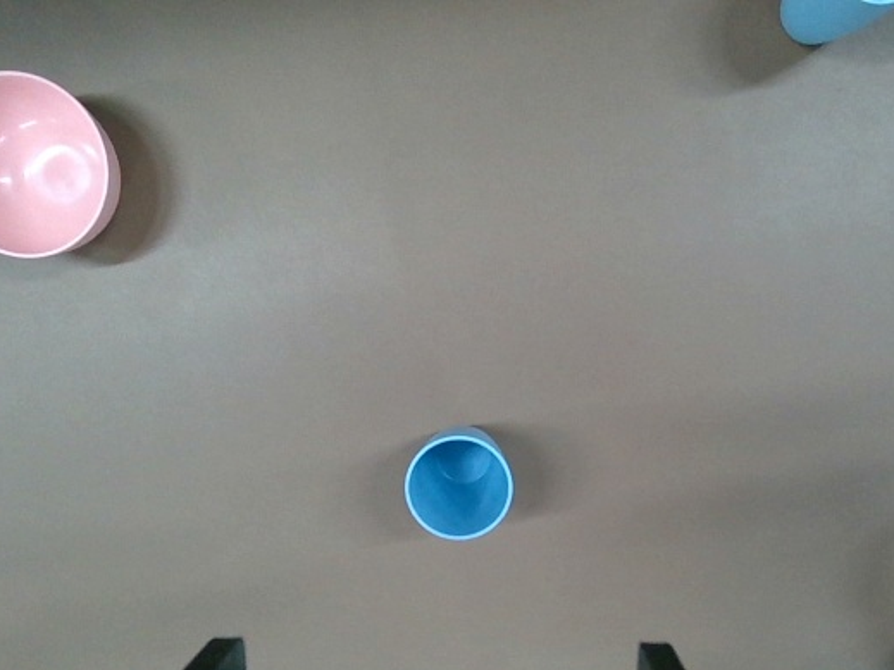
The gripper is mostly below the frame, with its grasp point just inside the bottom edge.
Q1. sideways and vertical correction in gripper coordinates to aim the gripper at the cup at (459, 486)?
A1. 0.014 meters to the left, 0.050 meters down

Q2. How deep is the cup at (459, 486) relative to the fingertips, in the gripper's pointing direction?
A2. about 0.414 meters

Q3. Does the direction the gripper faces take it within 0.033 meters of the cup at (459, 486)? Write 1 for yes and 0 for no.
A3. 0

